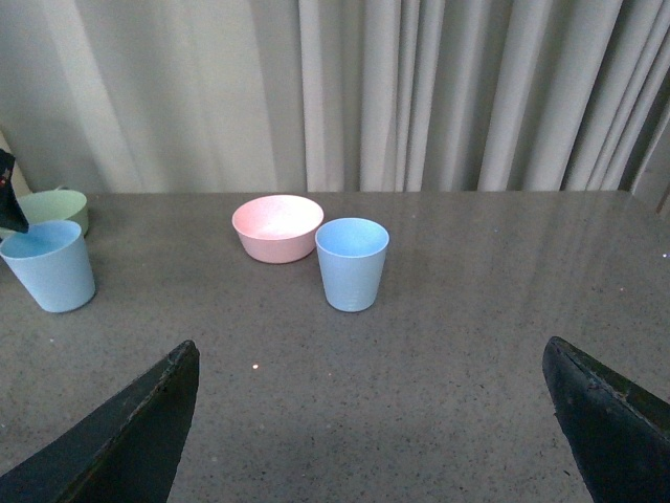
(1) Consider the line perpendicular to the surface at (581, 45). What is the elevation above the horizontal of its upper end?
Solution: approx. 6 deg
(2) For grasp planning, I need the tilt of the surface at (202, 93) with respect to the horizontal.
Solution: approx. 84 deg
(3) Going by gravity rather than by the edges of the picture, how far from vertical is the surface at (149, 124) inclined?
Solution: approx. 6 deg
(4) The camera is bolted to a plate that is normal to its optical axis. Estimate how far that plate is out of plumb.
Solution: approx. 33 deg
